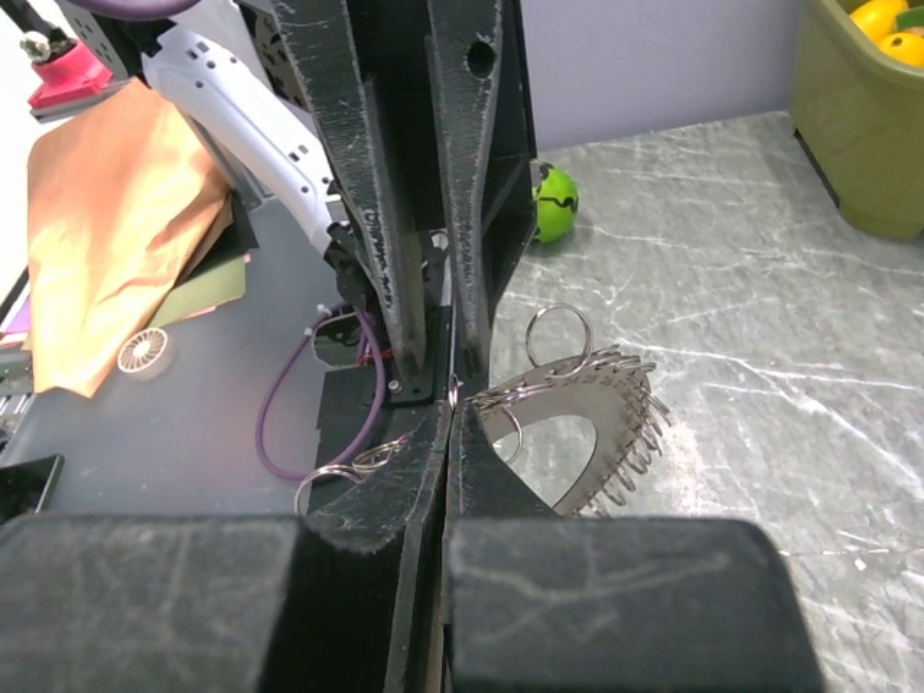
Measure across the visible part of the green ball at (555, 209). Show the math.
Real size ≈ 7.2 cm
Opposite edges: (555, 168), (555, 240)
Apparent size = 240 - 168 = 72 px
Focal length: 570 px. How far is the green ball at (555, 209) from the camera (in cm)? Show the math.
Depth = focal length · real size / apparent size = 570 · 7.2 / 72 = 57.0 cm
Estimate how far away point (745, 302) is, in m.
0.515
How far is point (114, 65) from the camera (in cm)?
43.4
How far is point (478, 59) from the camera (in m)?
0.149
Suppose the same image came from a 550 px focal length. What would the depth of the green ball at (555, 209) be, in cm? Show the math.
Depth = focal length · real size / apparent size = 550 · 7.2 / 72 = 55.0 cm
